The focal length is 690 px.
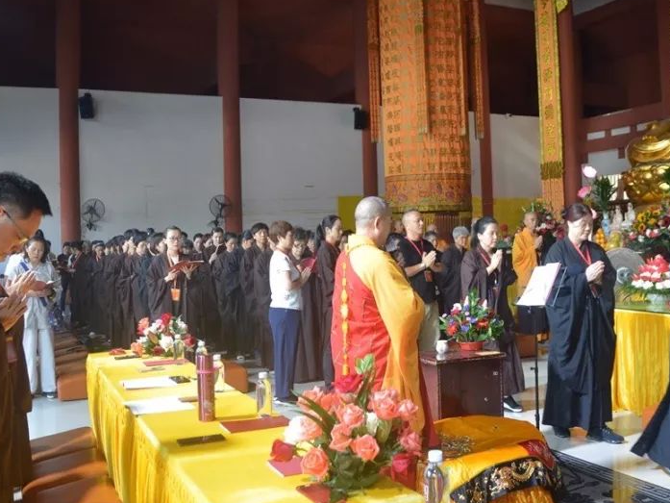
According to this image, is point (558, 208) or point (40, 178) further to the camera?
point (40, 178)

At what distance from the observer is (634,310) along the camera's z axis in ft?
16.7

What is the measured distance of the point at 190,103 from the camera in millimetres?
12625

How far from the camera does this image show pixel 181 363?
3.94 meters

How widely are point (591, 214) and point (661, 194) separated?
4262 mm

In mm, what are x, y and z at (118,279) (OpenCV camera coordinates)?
(-2781, 354, 9060)

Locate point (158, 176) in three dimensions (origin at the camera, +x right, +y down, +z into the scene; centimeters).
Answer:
(-313, -134, 1239)

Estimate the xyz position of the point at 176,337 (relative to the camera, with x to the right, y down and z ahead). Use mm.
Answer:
(-938, 505, 4170)

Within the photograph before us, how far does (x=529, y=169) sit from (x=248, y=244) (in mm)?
8728

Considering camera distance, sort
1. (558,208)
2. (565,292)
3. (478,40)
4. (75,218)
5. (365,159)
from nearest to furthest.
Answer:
1. (565,292)
2. (478,40)
3. (558,208)
4. (75,218)
5. (365,159)

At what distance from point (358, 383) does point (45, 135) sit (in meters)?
11.0

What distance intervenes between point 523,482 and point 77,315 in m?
9.09

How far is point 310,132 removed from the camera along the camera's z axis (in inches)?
529

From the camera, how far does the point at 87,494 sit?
2722mm

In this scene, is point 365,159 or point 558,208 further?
point 365,159

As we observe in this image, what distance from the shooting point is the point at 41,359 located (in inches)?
254

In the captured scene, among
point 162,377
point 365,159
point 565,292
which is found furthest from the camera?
point 365,159

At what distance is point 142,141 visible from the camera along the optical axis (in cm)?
1228

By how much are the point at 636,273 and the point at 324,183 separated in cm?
871

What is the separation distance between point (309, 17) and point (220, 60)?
332 centimetres

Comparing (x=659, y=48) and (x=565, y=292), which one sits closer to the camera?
(x=565, y=292)

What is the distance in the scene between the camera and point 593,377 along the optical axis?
426 cm

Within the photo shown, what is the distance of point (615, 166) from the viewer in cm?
1406
